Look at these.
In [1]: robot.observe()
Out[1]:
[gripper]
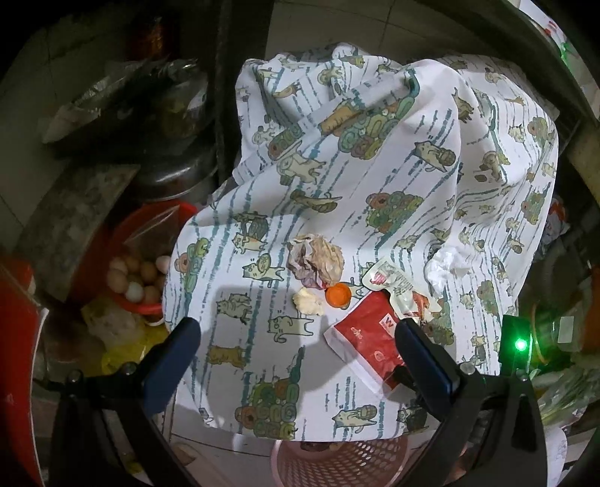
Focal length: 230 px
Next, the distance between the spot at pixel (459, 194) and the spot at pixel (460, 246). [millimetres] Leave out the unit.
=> 115
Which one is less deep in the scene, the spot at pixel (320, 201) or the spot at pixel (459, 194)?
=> spot at pixel (320, 201)
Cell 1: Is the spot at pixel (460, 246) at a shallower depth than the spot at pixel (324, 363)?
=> No
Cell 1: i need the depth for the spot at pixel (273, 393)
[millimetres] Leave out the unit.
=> 208
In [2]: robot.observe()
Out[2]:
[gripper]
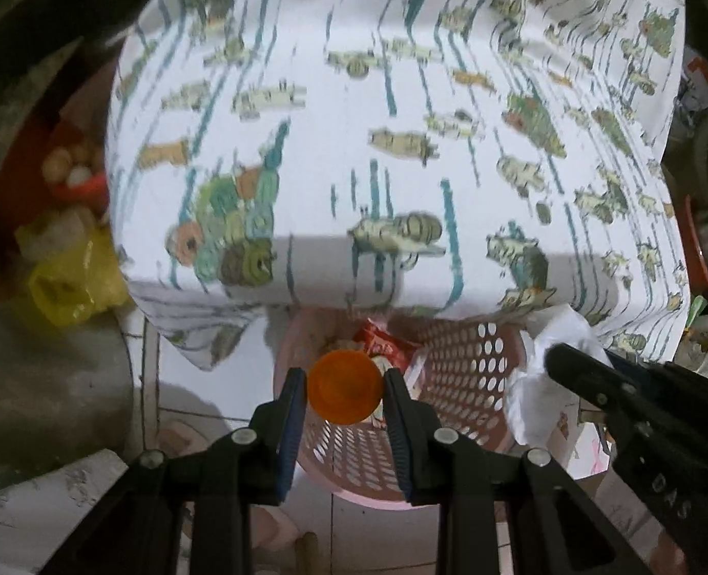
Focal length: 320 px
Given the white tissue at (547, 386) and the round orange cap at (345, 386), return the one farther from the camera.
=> white tissue
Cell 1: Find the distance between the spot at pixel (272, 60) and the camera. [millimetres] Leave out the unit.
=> 292
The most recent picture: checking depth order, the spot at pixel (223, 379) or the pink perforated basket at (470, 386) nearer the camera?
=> pink perforated basket at (470, 386)
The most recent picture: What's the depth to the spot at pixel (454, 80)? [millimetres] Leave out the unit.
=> 213
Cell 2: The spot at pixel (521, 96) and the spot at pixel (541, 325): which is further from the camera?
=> spot at pixel (521, 96)
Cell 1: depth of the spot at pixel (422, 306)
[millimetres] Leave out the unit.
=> 281
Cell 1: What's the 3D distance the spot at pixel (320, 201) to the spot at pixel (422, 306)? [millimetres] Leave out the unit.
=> 203
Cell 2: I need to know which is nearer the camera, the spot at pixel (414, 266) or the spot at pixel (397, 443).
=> spot at pixel (397, 443)
